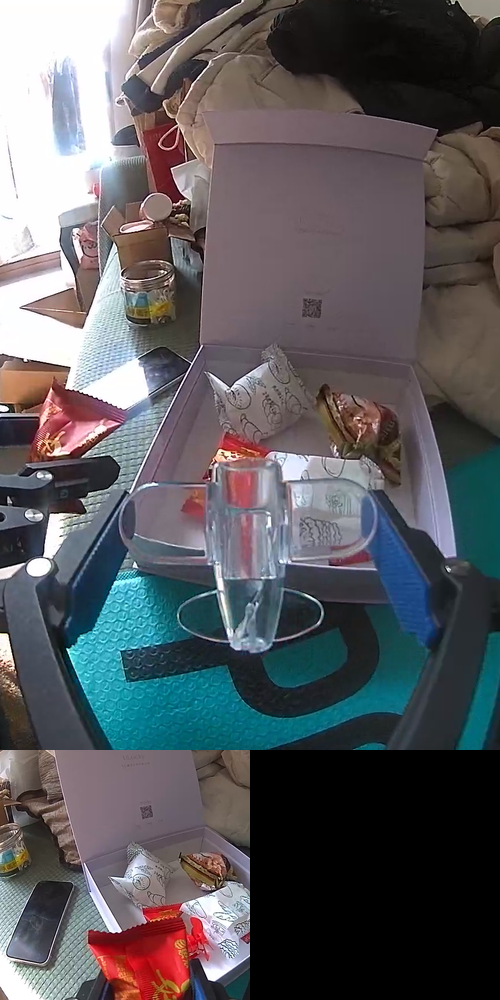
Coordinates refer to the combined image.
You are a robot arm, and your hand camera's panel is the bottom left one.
Operator: Where along the depth axis is the red snack packet at (151, 979), counting from the camera? Give it in mm.
Robot: 91
Operator: nearer the camera? the spot at (57, 925) or the spot at (9, 897)
Robot: spot at (57, 925)
Operator: Depth estimate for the spot at (2, 866), please. Give it in mm.
Robot: 340
Operator: i need the depth for the spot at (95, 920)
Give it in mm.
Robot: 290
Operator: For the spot at (112, 972) and the spot at (28, 974), which is farther from the camera?
Robot: spot at (28, 974)
Operator: How long would a straight line from the spot at (28, 974) to the red snack packet at (151, 979) be? Give it in mm.
Robot: 211
Operator: How far into the scene is the spot at (116, 755), counting from the camera? Give it in mm.
Robot: 284
